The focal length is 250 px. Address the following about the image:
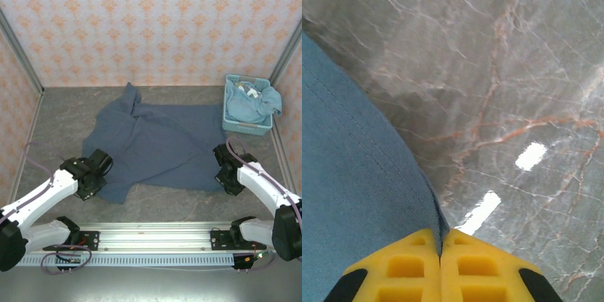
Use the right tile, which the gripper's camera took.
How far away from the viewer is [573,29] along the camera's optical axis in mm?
124

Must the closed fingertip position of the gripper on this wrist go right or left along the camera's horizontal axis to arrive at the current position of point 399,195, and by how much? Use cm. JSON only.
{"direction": "left", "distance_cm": 2.4}

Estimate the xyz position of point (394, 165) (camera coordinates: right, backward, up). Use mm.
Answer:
(-30, -125, -8)

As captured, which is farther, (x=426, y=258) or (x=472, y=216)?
(x=472, y=216)

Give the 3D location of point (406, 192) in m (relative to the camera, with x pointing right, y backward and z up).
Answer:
(-0.024, -0.127, -0.021)

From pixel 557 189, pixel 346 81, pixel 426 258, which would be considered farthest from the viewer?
pixel 557 189

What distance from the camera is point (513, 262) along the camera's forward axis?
0.07 m

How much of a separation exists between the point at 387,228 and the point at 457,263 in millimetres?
73

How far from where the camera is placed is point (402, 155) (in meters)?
0.12

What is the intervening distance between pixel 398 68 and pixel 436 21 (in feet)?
0.10

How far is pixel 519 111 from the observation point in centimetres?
13.0

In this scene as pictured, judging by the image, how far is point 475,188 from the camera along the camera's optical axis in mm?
135

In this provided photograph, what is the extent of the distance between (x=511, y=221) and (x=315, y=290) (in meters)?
0.12

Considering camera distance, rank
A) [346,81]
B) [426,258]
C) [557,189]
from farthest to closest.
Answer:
[557,189], [346,81], [426,258]

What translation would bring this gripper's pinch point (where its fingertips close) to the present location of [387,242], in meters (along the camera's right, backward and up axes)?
(-0.031, -0.037, -0.015)

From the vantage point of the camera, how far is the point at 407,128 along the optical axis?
12.7 cm

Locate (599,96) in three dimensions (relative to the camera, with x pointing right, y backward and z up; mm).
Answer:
(77, -131, 29)

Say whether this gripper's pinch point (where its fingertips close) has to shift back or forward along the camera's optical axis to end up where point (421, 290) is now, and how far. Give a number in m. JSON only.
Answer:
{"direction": "back", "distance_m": 0.037}

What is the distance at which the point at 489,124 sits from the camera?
130 mm

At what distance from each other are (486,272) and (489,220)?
67mm

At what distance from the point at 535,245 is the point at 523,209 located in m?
0.02

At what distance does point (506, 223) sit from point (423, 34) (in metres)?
0.11

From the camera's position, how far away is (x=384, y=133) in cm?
12.2

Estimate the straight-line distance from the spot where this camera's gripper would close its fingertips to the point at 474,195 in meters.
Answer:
0.05

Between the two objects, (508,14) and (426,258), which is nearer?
(426,258)

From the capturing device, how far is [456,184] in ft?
0.44
